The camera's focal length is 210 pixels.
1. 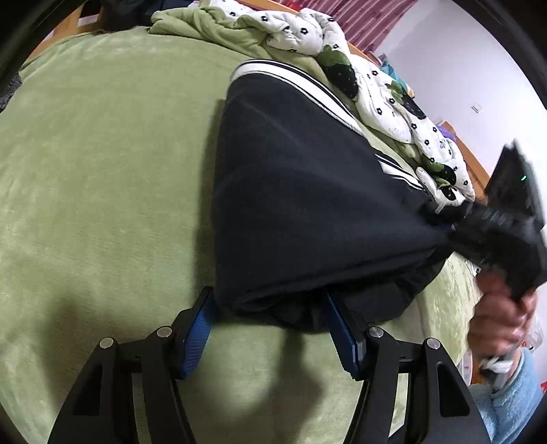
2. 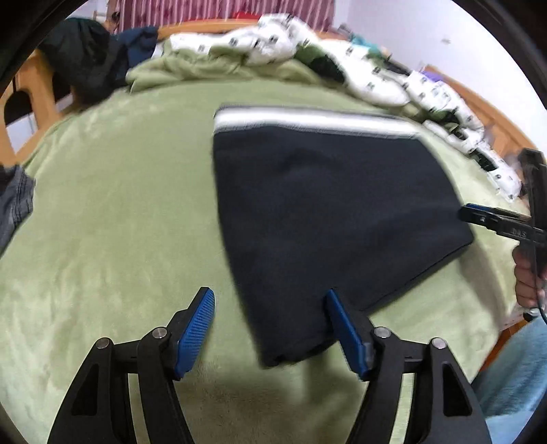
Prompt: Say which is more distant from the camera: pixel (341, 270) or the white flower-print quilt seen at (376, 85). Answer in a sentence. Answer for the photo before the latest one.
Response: Of pixel (341, 270) and the white flower-print quilt seen at (376, 85), the one farther from the camera is the white flower-print quilt seen at (376, 85).

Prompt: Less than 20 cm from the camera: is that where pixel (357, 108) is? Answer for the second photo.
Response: no

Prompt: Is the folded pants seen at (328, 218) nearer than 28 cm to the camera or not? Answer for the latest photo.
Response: yes

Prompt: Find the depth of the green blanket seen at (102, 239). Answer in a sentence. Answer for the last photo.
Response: The green blanket seen at (102, 239) lies at roughly 15.4 cm from the camera.

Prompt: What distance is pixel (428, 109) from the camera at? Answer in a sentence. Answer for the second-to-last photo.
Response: The estimated depth of pixel (428, 109) from the camera is 113.0 cm.

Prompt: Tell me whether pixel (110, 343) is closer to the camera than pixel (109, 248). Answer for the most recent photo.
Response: yes

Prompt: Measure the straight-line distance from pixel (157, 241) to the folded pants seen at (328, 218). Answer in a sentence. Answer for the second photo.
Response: The direct distance between pixel (157, 241) and the folded pants seen at (328, 218) works out to 14.2 cm.

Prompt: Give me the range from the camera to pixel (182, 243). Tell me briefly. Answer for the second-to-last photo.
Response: From the lens, pixel (182, 243) is about 11.7 cm away.

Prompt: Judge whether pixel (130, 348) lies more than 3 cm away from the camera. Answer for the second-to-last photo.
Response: yes

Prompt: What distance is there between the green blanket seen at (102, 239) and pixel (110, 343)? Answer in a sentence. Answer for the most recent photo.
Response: Measured in 3D, the distance from the green blanket seen at (102, 239) to pixel (110, 343) is 13.9 cm.

